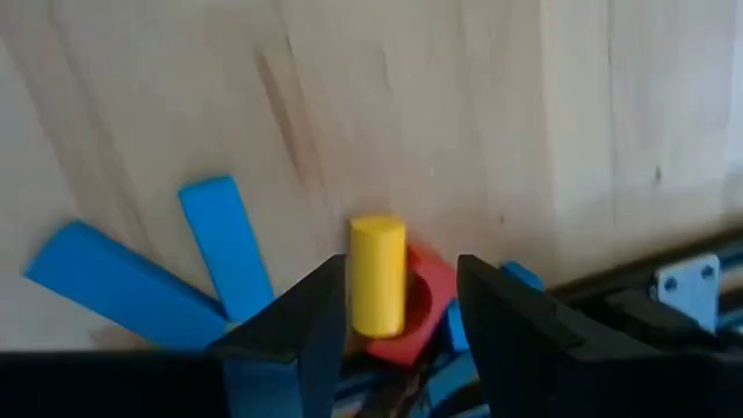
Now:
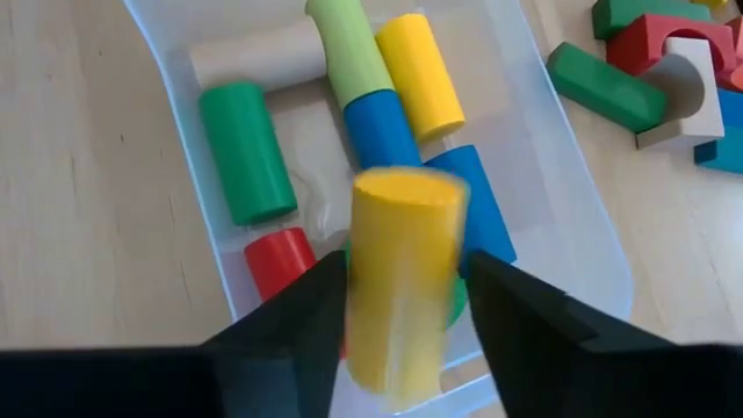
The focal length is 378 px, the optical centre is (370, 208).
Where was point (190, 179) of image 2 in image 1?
out of view
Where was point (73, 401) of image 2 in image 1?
on the gripper
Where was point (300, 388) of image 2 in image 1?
on the gripper
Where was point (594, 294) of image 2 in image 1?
out of view
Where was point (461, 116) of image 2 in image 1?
out of view
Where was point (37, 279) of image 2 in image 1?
out of view
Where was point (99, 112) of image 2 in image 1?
out of view
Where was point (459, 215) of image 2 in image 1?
moved
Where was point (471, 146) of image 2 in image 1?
out of view
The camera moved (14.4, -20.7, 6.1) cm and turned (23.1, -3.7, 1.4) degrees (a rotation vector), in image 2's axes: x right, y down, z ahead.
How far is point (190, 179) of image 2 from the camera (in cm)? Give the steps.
Same point in image 1: out of view, so can't triangulate
Depth by eye ≈ 19.2 cm
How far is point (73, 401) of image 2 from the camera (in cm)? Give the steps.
Same point in image 1: it moves with the camera, so can't triangulate
Depth by eye ≈ 3.5 cm
